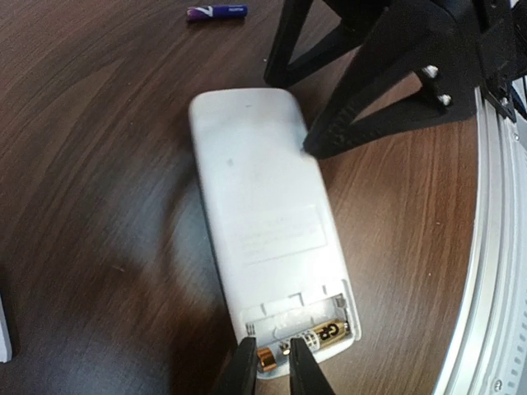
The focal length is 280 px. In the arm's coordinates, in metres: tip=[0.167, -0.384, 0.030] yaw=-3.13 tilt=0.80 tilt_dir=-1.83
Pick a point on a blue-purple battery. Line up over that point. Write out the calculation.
Blue-purple battery: at (203, 12)
Where the gripper would land: (268, 346)
Gap right in the picture ≈ -0.046 m
Gap up in the picture ≈ 0.195 m
Picture right, in the arm's axes = (cos(yaw), sin(yaw)) = (cos(-3.13), sin(-3.13)) = (-1.000, -0.012)
Picture up, in the arm's axes = (-sin(yaw), cos(yaw)) = (0.012, -1.000)
Move = gap right × picture right + gap up × picture up = -0.046 × (-1.000, -0.012) + 0.195 × (0.012, -1.000) = (0.048, -0.194) m
Goal = tip + move = (0.167, -0.384) + (0.048, -0.194) = (0.215, -0.578) m
Length of the move = √(0.048² + (-0.194)²) = 0.200 m
Lined up already (within 0.02 m)? 0.200 ≥ 0.02, so no
